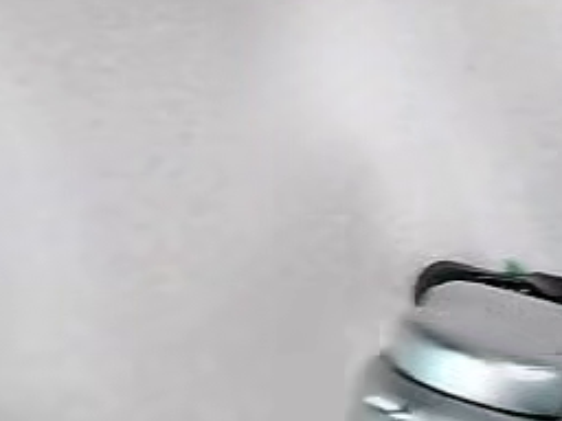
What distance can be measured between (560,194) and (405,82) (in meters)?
0.17

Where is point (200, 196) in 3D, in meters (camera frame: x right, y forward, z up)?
(-0.061, 0.577, 0.013)

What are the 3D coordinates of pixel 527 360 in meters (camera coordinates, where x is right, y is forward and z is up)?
(0.081, 0.220, -0.050)

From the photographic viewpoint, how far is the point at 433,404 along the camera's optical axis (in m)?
0.23

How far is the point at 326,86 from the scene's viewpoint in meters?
0.57

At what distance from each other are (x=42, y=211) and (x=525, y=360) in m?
0.45

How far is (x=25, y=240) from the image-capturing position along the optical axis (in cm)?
58.5

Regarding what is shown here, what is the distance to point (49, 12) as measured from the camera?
58.7 cm

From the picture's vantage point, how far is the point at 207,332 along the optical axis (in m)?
0.58

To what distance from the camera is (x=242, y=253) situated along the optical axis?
575 millimetres

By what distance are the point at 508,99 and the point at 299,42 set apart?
7.31 inches

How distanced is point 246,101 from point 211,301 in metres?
0.16

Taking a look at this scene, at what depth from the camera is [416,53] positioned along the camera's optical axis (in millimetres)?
570

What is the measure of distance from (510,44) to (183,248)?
1.059ft

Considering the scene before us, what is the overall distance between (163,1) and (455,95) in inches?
9.92

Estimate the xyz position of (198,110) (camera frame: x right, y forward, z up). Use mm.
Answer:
(-64, 577, 82)

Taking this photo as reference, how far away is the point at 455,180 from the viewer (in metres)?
0.57

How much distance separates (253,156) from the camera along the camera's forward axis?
574 millimetres
